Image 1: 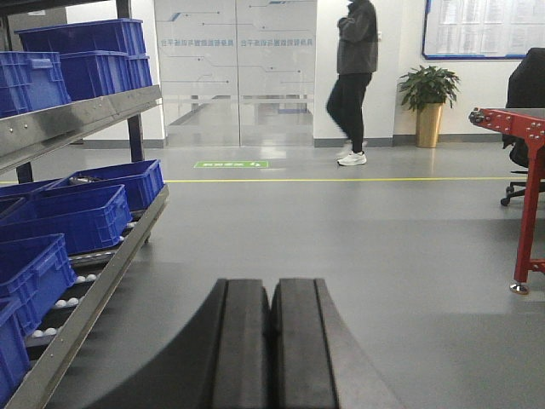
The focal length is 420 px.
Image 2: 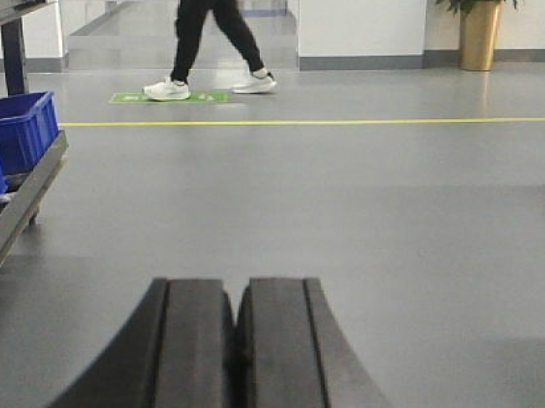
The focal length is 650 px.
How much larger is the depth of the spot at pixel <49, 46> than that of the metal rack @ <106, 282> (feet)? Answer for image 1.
about 1.2 feet

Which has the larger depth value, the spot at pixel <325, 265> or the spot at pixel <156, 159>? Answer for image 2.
the spot at pixel <156, 159>

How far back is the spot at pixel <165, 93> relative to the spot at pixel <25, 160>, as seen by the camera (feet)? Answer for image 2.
about 7.0 feet

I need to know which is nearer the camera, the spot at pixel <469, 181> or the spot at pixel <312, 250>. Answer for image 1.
the spot at pixel <312, 250>

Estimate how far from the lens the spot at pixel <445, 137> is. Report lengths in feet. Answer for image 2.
about 11.0 feet

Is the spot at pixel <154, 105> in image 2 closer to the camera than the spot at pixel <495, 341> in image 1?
no

